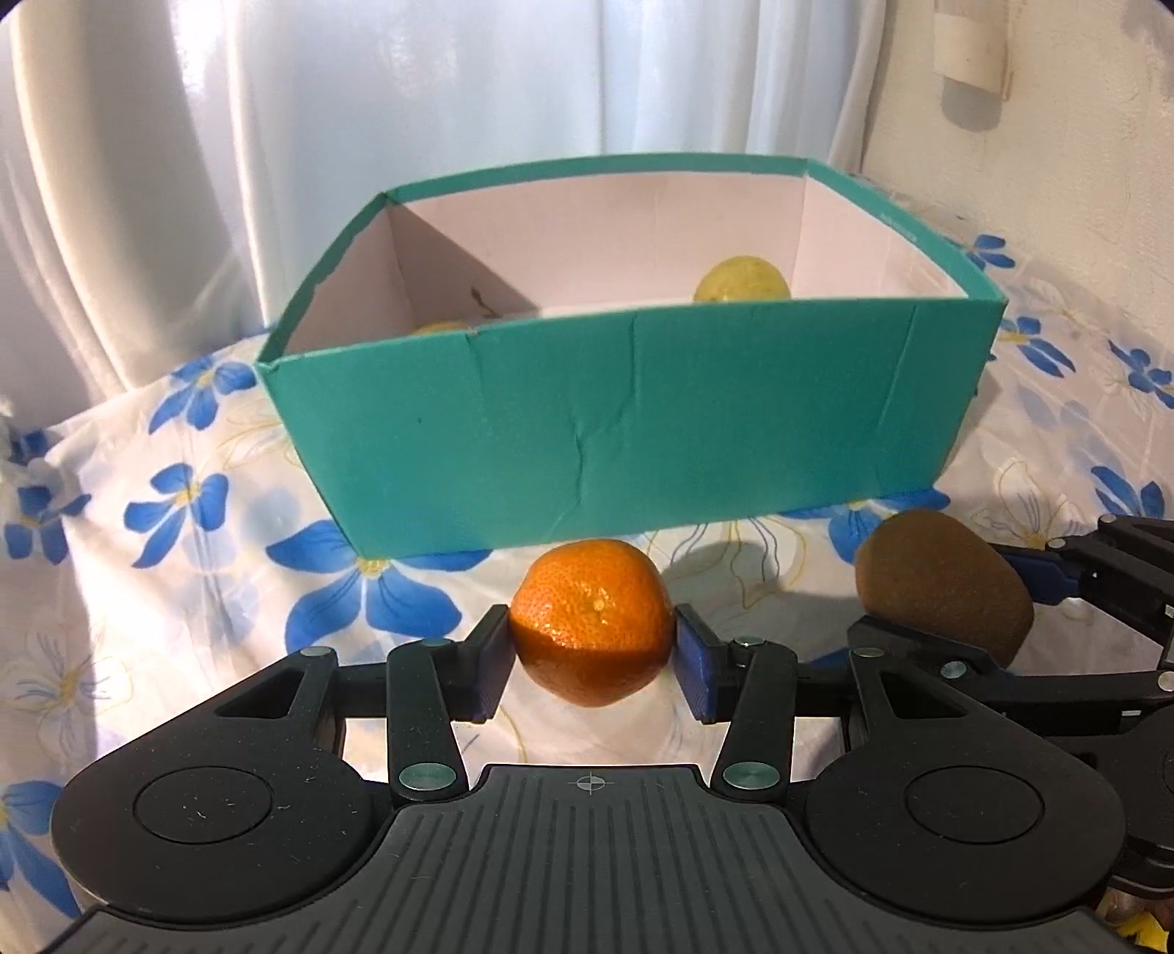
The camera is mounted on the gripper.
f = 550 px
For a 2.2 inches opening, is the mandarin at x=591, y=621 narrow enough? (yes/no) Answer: yes
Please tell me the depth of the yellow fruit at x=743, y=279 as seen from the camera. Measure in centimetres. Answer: 28.0 centimetres
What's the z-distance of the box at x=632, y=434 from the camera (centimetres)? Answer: 19.0 centimetres
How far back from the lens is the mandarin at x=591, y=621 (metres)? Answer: 0.121 metres
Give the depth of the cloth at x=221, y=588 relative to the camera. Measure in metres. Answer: 0.223 metres
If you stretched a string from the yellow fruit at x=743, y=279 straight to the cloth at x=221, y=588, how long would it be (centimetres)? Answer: 31.7 centimetres
